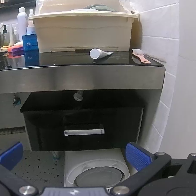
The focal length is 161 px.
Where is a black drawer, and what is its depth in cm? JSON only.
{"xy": [82, 121], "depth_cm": 58.6}
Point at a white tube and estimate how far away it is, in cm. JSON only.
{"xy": [98, 53], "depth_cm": 44.3}
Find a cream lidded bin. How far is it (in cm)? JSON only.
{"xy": [82, 31], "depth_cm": 58.5}
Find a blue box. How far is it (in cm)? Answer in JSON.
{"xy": [29, 42], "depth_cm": 69.5}
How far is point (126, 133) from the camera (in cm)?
61.7
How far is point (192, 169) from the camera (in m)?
0.072
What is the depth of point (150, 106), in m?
0.557
